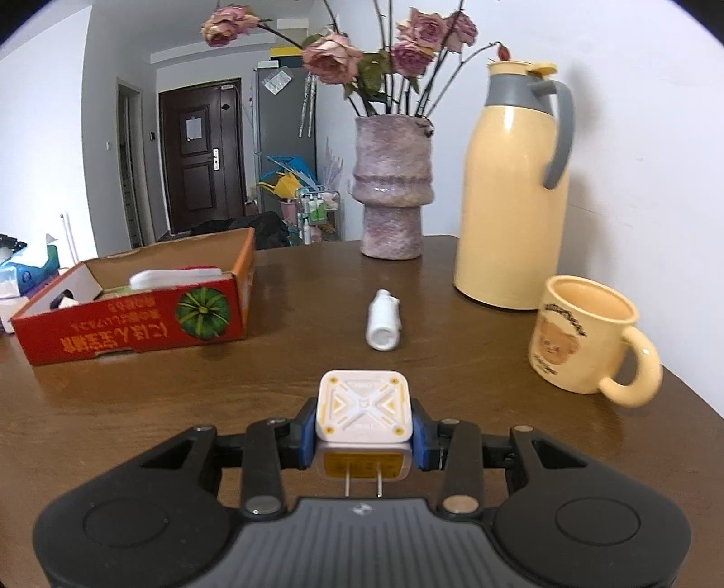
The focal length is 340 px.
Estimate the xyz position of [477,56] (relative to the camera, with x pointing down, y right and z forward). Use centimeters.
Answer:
(-62.8, 26.3, 55.8)

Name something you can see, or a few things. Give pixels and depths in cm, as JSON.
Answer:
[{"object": "red cardboard box", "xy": [136, 326], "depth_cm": 29.8}, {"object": "small white bottle", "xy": [383, 319], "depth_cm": 32.4}, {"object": "yellow thermos jug", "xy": [516, 190], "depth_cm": 33.0}, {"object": "wooden table", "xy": [136, 407], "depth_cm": 24.1}, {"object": "yellow mug", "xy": [588, 335], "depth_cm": 22.9}]

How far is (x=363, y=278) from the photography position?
1.605 feet

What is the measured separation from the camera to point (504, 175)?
33.0 cm

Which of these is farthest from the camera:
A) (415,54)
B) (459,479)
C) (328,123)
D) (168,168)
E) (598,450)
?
(168,168)

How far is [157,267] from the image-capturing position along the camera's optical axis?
0.481m

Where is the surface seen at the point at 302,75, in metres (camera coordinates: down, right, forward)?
(-2.218, -0.541, 2.322)

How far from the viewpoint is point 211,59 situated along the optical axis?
3.091 metres

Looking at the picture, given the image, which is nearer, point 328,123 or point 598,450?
point 598,450

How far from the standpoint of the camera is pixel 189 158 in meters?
3.748

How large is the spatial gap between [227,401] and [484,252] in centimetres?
32.8

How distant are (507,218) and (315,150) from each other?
2858 mm

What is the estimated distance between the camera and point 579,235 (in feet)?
1.484

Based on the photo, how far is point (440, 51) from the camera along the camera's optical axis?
355 mm

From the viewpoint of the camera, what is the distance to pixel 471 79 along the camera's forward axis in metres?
0.618

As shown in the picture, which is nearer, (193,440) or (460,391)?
(193,440)

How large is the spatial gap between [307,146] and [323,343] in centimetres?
291.8

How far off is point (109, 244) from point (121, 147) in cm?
121.5
